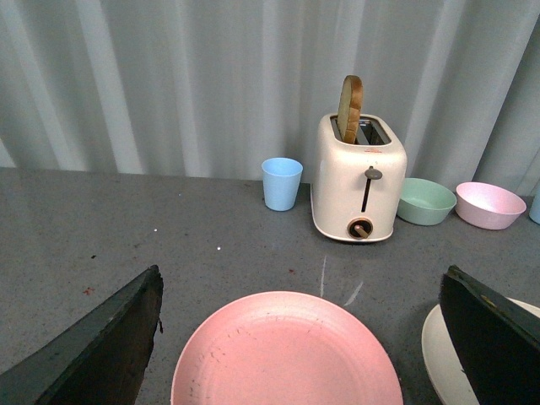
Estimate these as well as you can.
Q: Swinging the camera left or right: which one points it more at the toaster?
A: right
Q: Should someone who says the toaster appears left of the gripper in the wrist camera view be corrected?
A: yes
